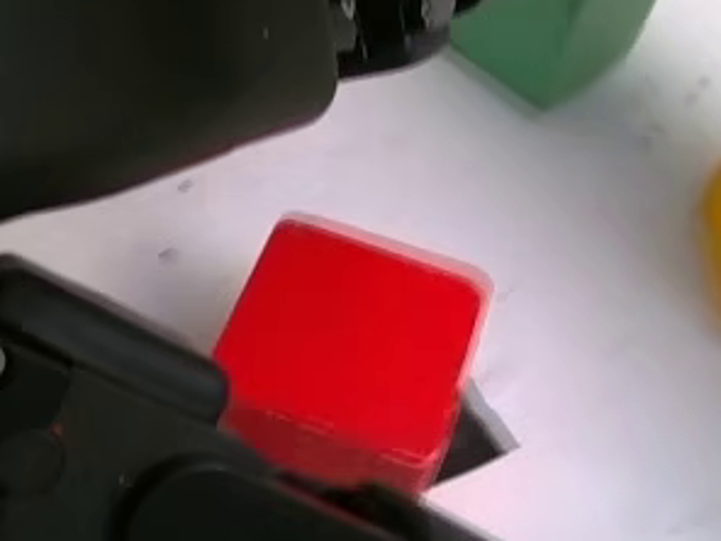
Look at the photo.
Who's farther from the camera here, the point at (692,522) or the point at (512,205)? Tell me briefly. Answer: Looks like the point at (512,205).
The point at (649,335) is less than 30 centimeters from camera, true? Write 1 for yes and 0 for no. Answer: 1
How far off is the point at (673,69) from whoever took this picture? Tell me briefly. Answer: Approximately 26.6 centimeters.
